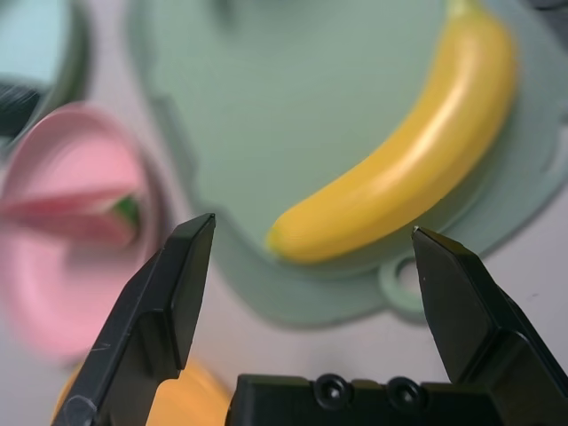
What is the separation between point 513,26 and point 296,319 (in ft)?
0.639

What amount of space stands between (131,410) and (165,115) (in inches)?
9.47

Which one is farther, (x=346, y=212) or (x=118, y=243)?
(x=118, y=243)

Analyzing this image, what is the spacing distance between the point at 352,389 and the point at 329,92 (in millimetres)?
181

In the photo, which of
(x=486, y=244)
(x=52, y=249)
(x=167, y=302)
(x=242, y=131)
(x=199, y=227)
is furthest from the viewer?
(x=52, y=249)

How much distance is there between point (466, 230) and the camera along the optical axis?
6.96 inches

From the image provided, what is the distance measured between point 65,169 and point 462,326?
34.0 centimetres

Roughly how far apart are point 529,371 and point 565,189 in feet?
0.405

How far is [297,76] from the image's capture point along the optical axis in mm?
220

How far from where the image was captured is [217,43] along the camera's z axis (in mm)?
255

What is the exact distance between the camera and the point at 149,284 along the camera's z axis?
0.280ft

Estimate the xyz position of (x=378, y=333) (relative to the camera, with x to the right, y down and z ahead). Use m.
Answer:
(0.052, 0.065, 0.192)

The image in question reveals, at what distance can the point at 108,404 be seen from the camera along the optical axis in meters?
0.064

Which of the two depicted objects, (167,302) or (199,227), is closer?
(167,302)

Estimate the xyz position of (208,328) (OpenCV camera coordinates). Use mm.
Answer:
(-53, 80, 246)

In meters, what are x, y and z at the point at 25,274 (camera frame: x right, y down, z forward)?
(-0.235, 0.054, 0.316)

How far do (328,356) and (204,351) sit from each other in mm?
94

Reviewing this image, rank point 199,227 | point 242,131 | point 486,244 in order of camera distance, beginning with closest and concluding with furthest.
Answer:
point 199,227, point 486,244, point 242,131

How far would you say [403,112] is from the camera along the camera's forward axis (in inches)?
7.36

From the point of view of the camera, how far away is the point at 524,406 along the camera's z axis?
7.4 centimetres

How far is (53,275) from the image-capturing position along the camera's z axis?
31.1cm

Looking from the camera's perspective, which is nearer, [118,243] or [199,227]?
[199,227]

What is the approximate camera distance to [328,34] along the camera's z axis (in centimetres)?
21.2
